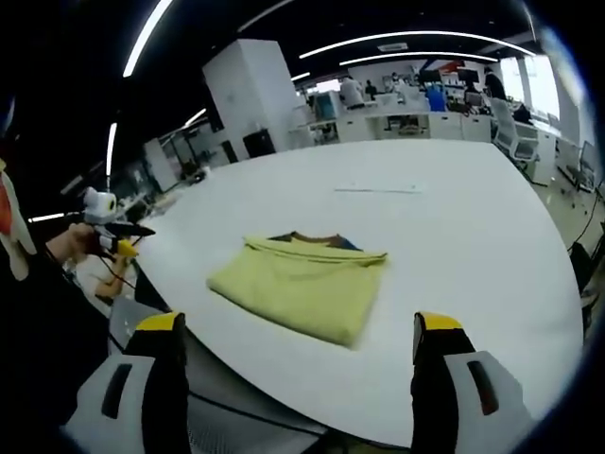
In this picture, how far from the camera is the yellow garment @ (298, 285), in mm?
369 millimetres
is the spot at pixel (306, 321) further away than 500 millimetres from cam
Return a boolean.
false
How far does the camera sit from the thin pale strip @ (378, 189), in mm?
569 millimetres
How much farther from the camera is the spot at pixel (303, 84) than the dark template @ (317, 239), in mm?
4434 millimetres
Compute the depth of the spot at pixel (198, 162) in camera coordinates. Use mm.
5752 millimetres
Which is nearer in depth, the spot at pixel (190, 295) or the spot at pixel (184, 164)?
the spot at pixel (190, 295)
